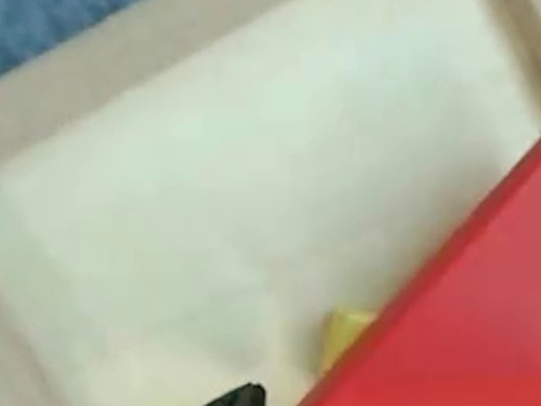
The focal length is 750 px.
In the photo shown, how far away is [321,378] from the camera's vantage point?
0.120m

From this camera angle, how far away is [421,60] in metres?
0.136

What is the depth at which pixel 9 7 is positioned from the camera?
0.423 feet

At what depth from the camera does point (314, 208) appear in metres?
0.134

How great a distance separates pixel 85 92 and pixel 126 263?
2.8 cm

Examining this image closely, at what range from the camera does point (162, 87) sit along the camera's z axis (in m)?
0.130

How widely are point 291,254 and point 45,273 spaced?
41 millimetres

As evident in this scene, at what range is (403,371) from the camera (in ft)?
0.380

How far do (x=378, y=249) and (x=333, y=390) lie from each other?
0.031 m

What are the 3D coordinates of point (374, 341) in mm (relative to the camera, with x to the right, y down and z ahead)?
(16, 22, 117)

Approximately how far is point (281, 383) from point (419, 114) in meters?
0.054

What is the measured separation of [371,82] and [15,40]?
0.196 feet

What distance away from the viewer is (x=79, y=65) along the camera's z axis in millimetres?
123

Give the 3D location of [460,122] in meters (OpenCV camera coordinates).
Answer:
(0.035, -0.015, 0.137)

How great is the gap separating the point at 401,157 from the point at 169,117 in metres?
0.041

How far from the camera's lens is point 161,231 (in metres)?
0.130

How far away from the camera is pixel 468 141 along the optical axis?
13.7 centimetres

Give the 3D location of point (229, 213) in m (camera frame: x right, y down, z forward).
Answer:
(-0.007, 0.002, 0.132)
